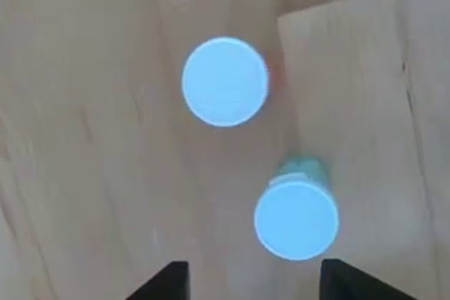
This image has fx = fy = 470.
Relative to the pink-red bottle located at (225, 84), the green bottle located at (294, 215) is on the right in the image.
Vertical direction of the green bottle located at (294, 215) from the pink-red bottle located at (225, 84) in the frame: down
